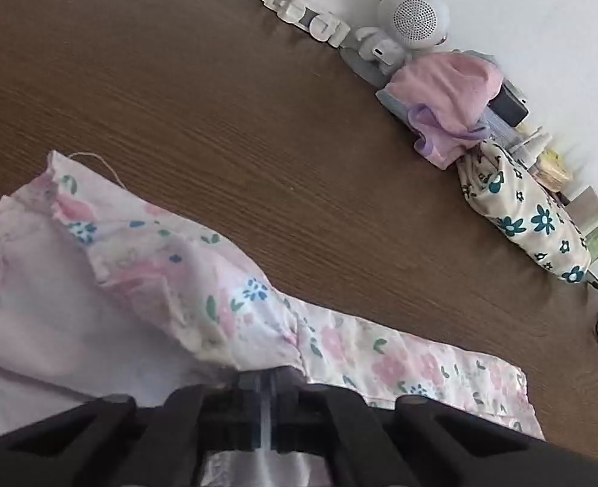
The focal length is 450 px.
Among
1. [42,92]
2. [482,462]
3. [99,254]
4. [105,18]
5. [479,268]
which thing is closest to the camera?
[482,462]

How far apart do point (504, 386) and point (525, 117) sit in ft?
1.300

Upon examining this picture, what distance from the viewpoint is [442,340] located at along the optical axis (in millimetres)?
256

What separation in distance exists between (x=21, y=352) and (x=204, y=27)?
1.041 ft

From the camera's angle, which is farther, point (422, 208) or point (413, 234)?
point (422, 208)

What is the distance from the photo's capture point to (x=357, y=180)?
1.026 feet

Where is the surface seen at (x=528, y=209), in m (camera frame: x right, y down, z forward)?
(0.223, -0.034, 0.394)

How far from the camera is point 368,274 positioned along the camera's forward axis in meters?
0.253

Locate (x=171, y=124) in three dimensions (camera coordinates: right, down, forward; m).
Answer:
(-0.070, -0.067, 0.238)

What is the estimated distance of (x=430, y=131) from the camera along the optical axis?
1.364ft

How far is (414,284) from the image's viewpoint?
0.898 feet

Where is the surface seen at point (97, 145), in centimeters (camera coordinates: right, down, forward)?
(-9.6, -4.8, 19.6)

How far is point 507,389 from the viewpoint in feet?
0.780

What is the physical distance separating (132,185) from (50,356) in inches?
3.98

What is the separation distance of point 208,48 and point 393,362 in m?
0.264

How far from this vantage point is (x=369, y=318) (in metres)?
0.230

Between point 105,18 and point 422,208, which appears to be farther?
point 422,208

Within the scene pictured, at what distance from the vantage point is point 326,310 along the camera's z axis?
0.204m

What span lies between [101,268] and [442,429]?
0.107m

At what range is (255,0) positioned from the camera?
461mm

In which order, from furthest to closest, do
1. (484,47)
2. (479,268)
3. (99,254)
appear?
1. (484,47)
2. (479,268)
3. (99,254)

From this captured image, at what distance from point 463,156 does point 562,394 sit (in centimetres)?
25.4

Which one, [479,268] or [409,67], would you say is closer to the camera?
[479,268]
